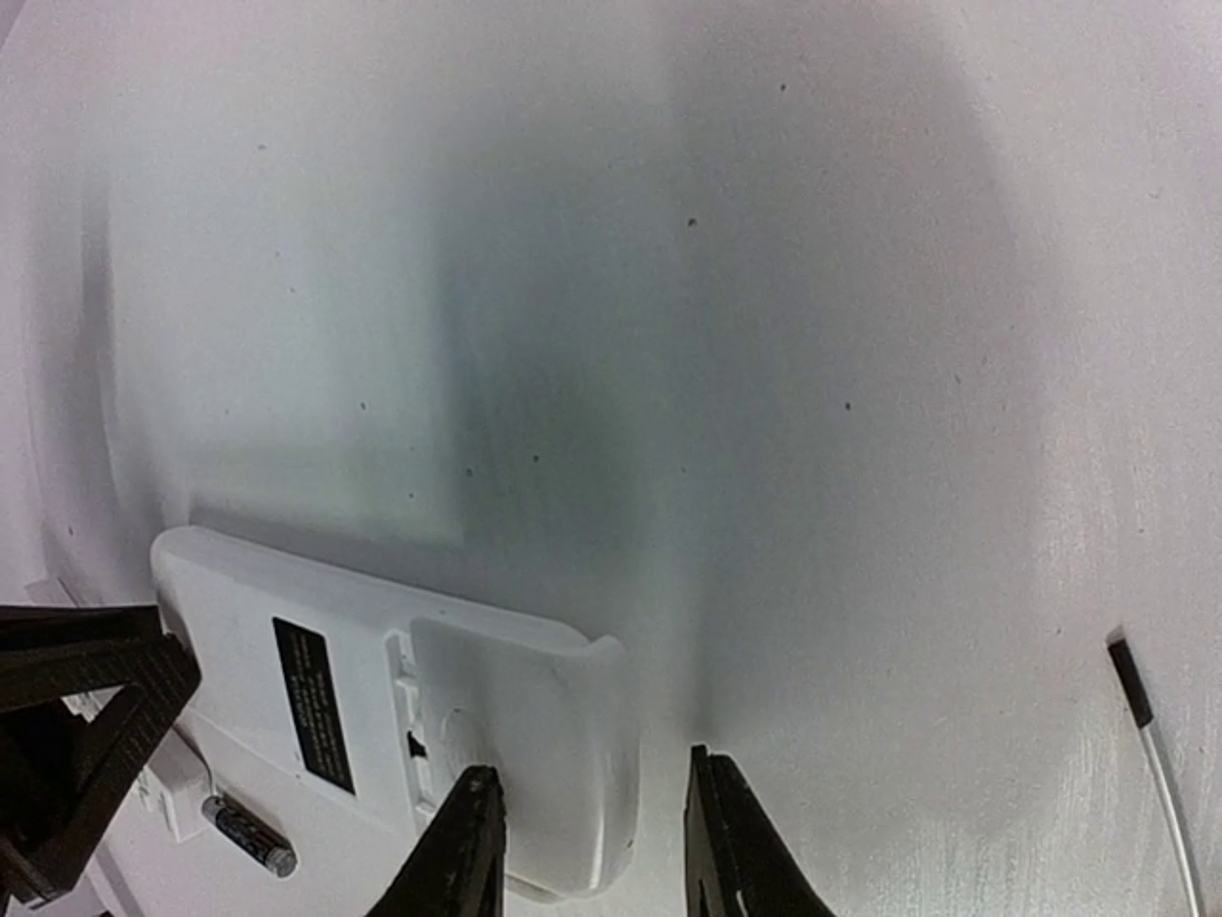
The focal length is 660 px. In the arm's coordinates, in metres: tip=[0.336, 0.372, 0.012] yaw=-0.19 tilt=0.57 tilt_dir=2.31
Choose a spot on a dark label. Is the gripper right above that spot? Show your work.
Dark label: pixel (302, 648)
Where the gripper would land: (593, 794)
Offset right in the picture ≈ -0.061 m
Offset up in the picture ≈ 0.013 m
Picture right, in the arm's axes = (cos(yaw), sin(yaw)) = (cos(-0.19), sin(-0.19)) = (0.982, -0.189)
Picture up, in the arm's axes = (-sin(yaw), cos(yaw)) = (0.189, 0.982)
Move = offset right × picture right + offset up × picture up = -0.061 × (0.982, -0.189) + 0.013 × (0.189, 0.982) = (-0.057, 0.024) m
New position = tip + move = (0.336, 0.372) + (-0.057, 0.024) = (0.279, 0.396) m
Length of the move = √((-0.057)² + 0.024²) = 0.062 m
Lined up (within 0.02 m)? 0.062 ≥ 0.02, so no
